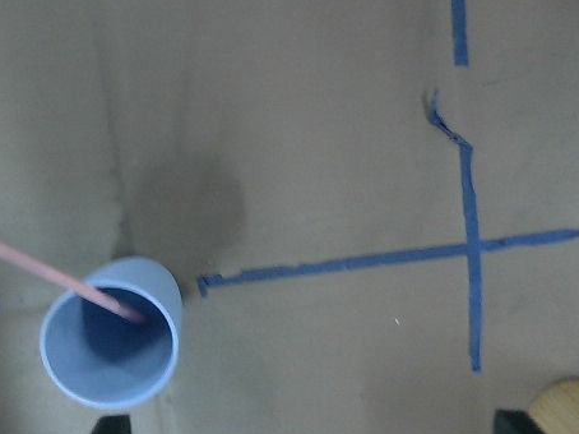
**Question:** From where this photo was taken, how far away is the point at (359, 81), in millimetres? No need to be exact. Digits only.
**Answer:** 436

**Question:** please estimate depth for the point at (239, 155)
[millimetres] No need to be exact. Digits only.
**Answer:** 442

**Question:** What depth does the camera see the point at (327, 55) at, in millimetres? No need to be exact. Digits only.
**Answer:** 431

